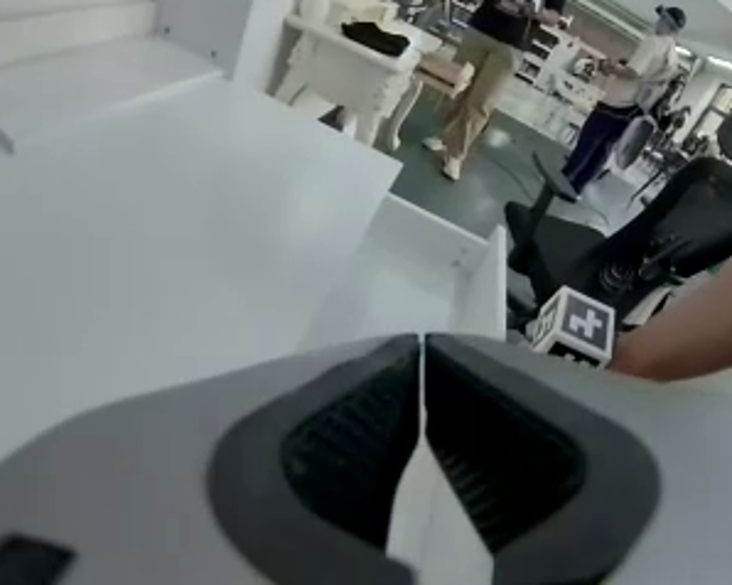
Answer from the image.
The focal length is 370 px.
(1) What is the true 3D distance from point x=116, y=306 to point x=315, y=254? I need it in meters. Digits only.
Solution: 0.213
(2) What's the distance to point x=315, y=254 from the camera position? I need it in meters. Digits only.
Solution: 0.439
(3) point x=119, y=97 vs point x=202, y=360, which is further away
Solution: point x=119, y=97
(4) Depth of point x=455, y=74 from the viewer? I need it in meters. Digits only.
Solution: 1.438
(5) camera to point x=696, y=274 distance pls
I need it in meters. Digits only.
Solution: 0.883
(6) Distance, point x=97, y=259 to point x=202, y=360? I need it in meters. Digits only.
Solution: 0.141
(7) From this vantage point, how far off is point x=116, y=306? I need it in meters. Digits only.
Solution: 0.313
(8) Where along the depth axis is point x=97, y=259, counting from the camera? I need it in meters. Digits only.
Solution: 0.326
